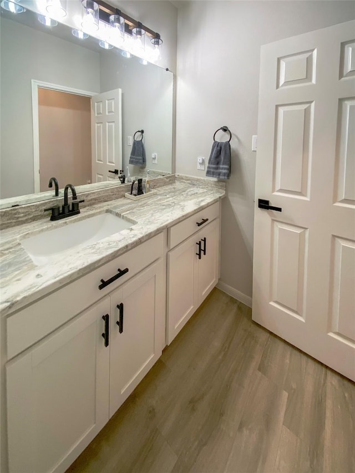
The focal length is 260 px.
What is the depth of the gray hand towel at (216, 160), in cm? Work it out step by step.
Opposite edges: (226, 141), (219, 179)
Physical size ≈ 31.2 cm
Apparent size = √((226 - 219)² + (179 - 141)²) = 39 px
Depth = focal length · physical size / apparent size = 260 · 31.2 / 39 = 208.0 cm
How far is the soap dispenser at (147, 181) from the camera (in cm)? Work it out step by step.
Opposite edges: (147, 170), (147, 192)
Physical size ≈ 17.9 cm
Apparent size = 192 - 170 = 22 px
Depth = focal length · physical size / apparent size = 260 · 17.9 / 22 = 211.5 cm
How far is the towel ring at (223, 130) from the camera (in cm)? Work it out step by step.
Opposite edges: (213, 135), (231, 135)
Physical size ≈ 14.9 cm
Apparent size = 231 - 213 = 18 px
Depth = focal length · physical size / apparent size = 260 · 14.9 / 18 = 215.2 cm
